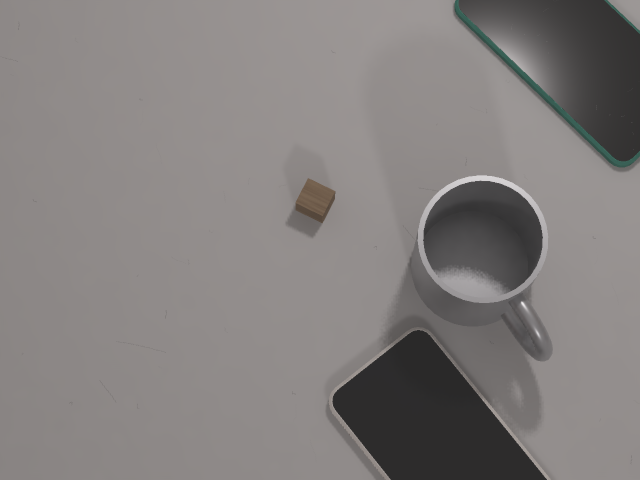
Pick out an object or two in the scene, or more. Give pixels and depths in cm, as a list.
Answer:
- mug (483, 258): 109.4 cm

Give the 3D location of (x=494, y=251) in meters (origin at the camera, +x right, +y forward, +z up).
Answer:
(0.102, 1.095, -0.007)

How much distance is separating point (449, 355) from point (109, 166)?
0.230 metres

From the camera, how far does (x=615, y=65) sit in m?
1.114

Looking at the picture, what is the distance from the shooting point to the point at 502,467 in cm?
106.5

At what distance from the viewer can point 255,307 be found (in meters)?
1.092

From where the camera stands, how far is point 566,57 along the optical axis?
43.92 inches

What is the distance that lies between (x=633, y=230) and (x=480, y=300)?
13.7cm

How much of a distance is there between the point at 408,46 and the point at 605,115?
12.5 cm

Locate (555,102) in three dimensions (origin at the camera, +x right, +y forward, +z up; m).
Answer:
(0.140, 1.110, 0.082)

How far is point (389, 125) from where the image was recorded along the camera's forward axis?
1.115 metres

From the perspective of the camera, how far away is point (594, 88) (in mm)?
1111

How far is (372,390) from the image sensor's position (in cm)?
107.4

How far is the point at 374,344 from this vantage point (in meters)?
1.088
